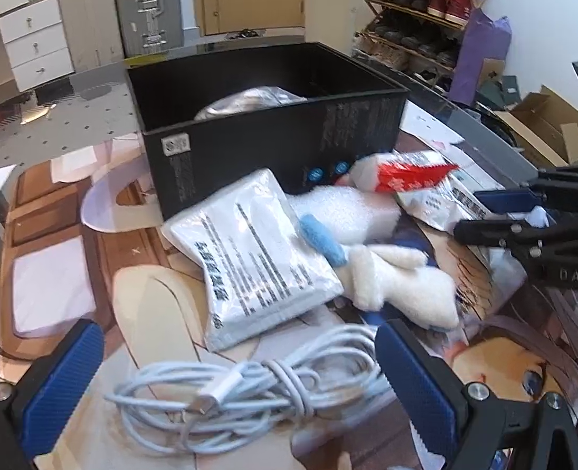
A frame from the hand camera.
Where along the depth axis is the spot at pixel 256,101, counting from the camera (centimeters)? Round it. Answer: It's about 17 centimeters away.
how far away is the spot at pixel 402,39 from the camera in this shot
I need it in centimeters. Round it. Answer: Roughly 140 centimeters.
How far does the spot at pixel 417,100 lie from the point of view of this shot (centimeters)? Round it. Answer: Approximately 39 centimeters.
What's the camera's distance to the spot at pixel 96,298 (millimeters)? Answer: Its depth is about 155 millimeters.
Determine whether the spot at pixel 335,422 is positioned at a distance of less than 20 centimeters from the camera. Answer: yes
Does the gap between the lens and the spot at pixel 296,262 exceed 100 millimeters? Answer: yes
